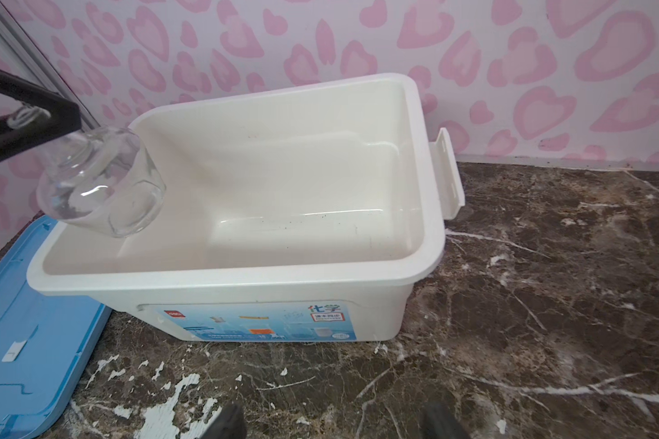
L/R of the white storage box at pixel <293, 238> w.r.t. gripper = left
the blue sticker at pixel <305, 321> horizontal side vs hand = left
fingertips to the blue sticker at pixel <305, 321> along approach axis = 16.0 centimetres
